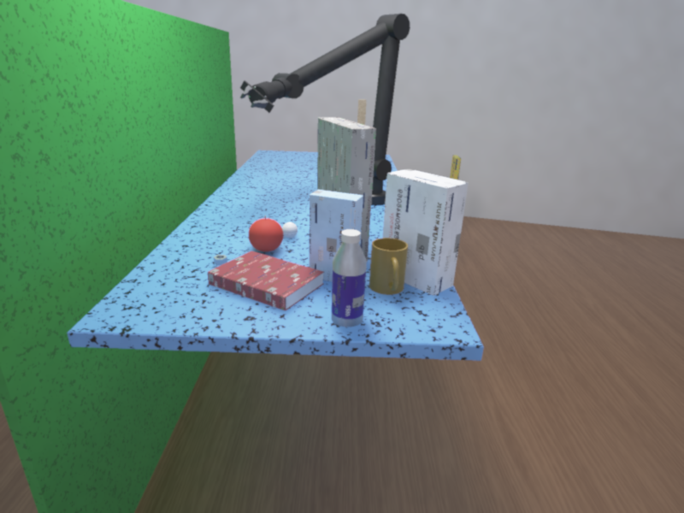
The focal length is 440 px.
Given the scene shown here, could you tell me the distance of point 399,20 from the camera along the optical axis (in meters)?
1.230

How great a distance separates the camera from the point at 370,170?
3.024ft

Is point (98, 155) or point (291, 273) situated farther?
point (98, 155)

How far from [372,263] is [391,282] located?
0.051 metres

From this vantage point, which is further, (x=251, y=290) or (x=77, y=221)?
(x=77, y=221)

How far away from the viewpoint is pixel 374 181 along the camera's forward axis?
140.1cm

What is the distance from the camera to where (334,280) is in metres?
0.731

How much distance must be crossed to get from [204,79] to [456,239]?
132.3 cm

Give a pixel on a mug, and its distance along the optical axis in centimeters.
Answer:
(388, 266), 83.9 centimeters

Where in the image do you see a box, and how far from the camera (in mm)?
[330,226], 860 mm

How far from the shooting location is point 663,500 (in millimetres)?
1332

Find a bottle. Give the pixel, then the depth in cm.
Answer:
(348, 281), 71.7 cm

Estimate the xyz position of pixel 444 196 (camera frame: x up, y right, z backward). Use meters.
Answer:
(0.107, 0.182, -0.790)

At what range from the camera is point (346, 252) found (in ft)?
2.326

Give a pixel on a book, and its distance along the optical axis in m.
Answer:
(267, 280), 0.843 m

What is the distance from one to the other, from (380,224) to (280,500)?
0.850 meters

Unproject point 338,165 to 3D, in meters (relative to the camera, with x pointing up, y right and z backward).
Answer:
(0.197, -0.008, -0.962)

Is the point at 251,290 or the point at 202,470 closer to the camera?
the point at 251,290

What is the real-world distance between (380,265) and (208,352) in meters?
1.299

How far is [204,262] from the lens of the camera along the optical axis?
970 millimetres

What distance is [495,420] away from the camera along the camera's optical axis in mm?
1615
